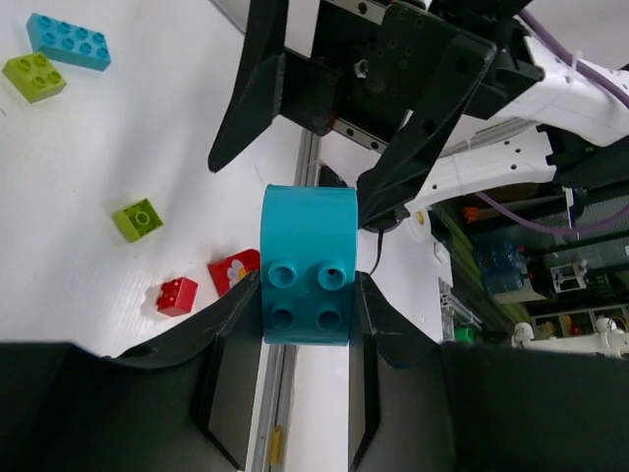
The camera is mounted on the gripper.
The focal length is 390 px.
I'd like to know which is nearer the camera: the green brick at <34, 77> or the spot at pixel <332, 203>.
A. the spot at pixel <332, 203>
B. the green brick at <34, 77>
A.
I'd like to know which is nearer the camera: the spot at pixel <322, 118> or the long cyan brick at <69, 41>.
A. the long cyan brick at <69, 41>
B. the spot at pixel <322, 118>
B.
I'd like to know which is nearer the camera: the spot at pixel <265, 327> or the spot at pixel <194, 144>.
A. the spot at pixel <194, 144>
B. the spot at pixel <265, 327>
B.
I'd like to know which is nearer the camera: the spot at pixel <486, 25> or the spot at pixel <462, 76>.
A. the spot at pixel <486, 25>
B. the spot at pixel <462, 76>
B.
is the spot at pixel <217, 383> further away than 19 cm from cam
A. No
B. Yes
A.
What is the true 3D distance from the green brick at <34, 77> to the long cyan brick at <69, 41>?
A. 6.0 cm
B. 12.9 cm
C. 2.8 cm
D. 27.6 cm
A.
